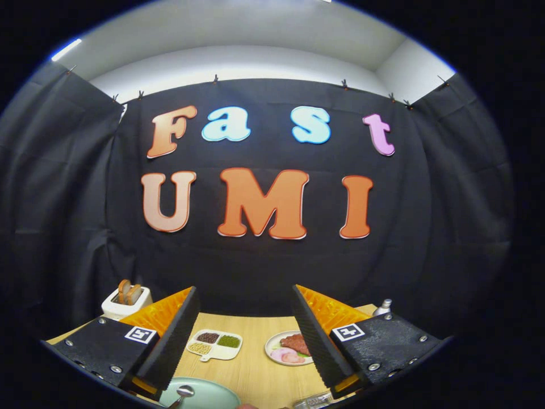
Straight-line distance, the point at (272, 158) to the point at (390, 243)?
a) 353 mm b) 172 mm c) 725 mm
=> c
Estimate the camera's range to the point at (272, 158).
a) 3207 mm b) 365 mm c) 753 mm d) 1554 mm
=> c
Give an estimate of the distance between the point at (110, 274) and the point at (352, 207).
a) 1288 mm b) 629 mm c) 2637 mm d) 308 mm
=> a
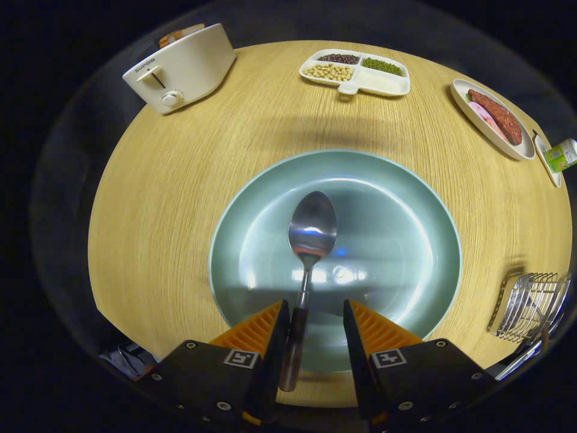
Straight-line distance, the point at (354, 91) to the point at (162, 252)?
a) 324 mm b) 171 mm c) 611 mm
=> a
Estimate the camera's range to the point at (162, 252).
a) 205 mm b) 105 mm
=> a
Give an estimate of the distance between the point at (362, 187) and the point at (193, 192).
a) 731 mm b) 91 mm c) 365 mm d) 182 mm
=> d
